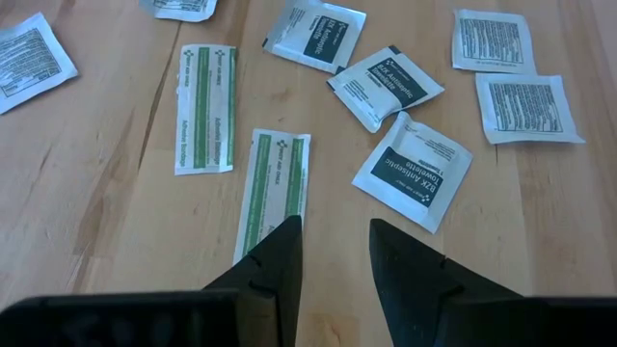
1. Could you tell me the width of the square white packet at 523,101? (Unit: m) A rough figure will do. Return JSON.
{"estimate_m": 0.06}
2. Where along the depth axis is the green strip at 260,176, counting from the camera? (Unit: m) A rough figure will do. Return JSON.
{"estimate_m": 0.18}
3. Report the point-to-point distance between the square white packet at 523,101 and the green strip at 260,176. (Unit: m) A rough figure will do. Return JSON.
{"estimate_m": 0.17}
